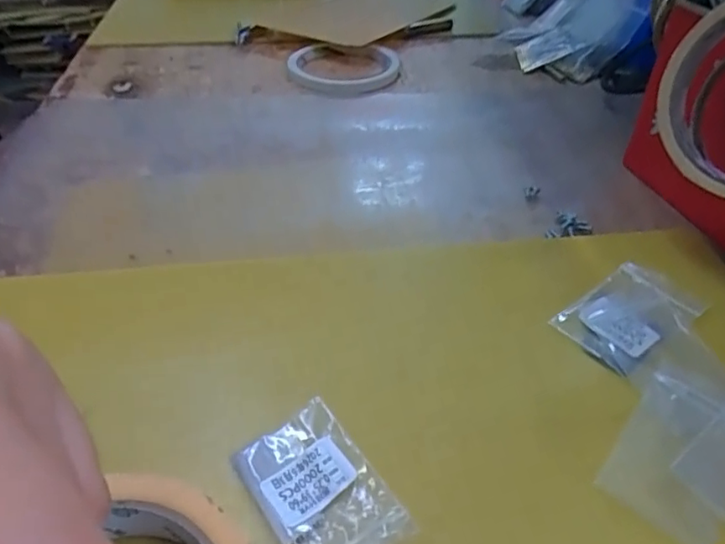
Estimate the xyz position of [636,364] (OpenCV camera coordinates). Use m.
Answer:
(0.114, 0.039, 0.235)

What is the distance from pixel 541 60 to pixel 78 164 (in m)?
0.379

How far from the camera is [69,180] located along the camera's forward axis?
1.171ft

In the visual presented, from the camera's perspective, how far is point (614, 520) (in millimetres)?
186

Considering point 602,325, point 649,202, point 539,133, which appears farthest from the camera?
point 539,133

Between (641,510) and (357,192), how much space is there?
9.71 inches

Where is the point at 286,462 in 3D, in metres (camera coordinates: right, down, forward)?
(-0.027, 0.068, 0.202)

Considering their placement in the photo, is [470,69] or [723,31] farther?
[470,69]

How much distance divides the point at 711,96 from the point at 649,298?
10.5cm

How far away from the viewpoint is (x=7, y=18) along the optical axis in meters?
2.045

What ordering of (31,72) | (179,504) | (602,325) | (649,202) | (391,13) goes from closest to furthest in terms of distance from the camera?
(179,504) → (602,325) → (649,202) → (391,13) → (31,72)

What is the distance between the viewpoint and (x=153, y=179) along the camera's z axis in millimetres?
357

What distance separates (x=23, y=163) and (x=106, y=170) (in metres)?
0.056

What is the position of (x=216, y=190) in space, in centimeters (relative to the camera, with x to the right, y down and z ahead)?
(-9.7, -5.4, 37.3)

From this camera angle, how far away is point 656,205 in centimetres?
33.8

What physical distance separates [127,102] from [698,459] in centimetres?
43.8

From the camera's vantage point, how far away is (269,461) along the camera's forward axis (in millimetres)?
203

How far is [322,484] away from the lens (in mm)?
196

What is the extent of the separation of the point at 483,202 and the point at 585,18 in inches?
10.99

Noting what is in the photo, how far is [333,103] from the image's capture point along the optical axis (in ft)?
1.472

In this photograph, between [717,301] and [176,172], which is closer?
[717,301]

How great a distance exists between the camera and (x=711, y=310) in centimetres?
25.8

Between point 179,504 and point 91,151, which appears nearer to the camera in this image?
point 179,504
